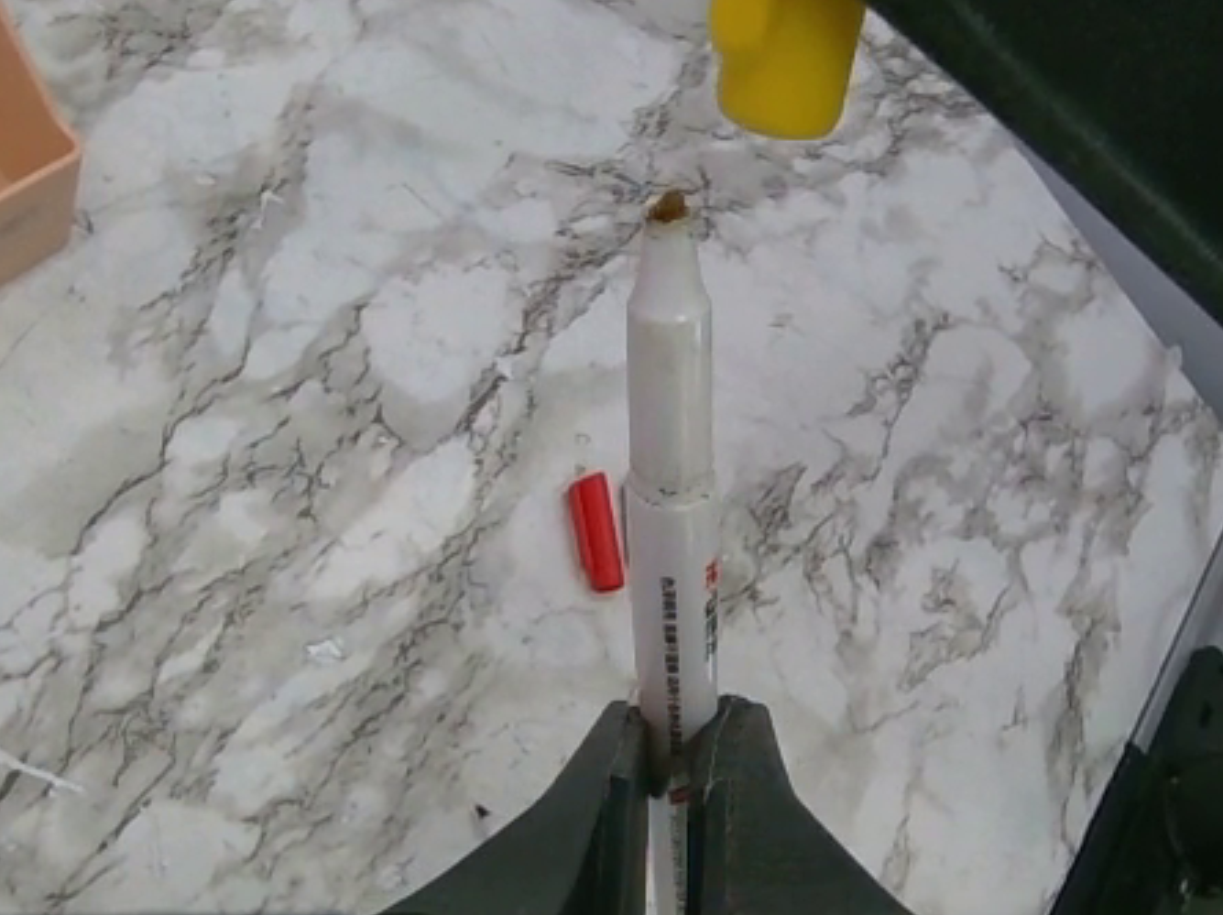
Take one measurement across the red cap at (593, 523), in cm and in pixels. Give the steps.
Actual span: about 4.1 cm
Opposite edges: (584, 477), (608, 593)
Span in the image = sqrt((608 - 584)^2 + (593 - 477)^2) = 118 px
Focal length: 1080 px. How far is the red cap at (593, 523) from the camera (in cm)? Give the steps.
Depth = focal length * actual span / span in the image = 1080 * 4.1 / 118 = 37.5 cm
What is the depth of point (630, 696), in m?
0.370
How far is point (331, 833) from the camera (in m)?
0.303
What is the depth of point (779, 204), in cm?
48.5
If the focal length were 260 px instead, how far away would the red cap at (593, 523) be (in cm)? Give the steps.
Depth = focal length * actual span / span in the image = 260 * 4.1 / 118 = 9.0 cm
